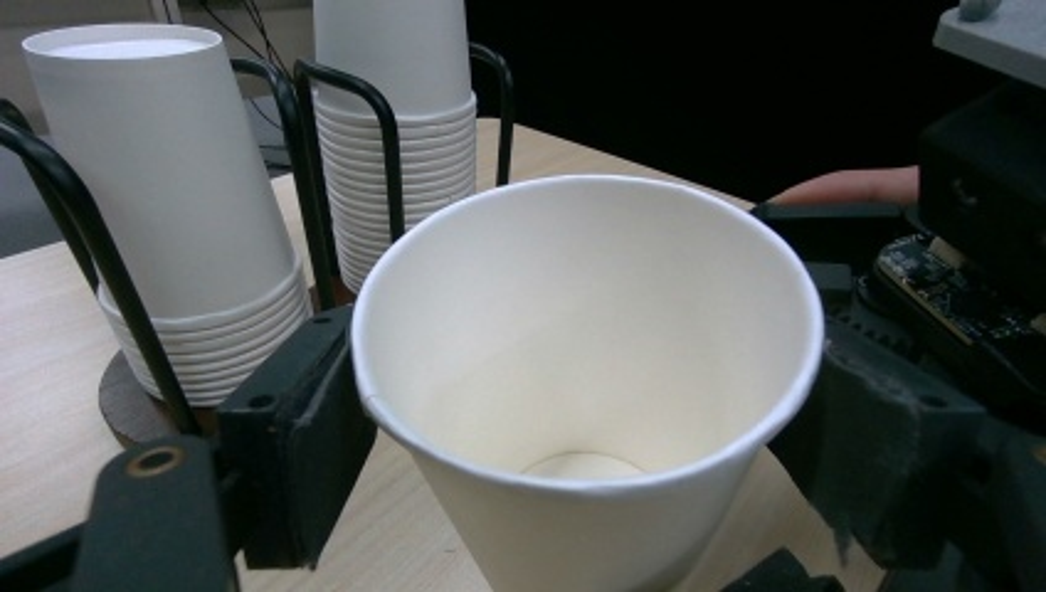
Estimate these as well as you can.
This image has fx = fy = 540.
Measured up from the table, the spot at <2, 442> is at 0.0 cm.
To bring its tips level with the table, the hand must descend 11.3 cm.
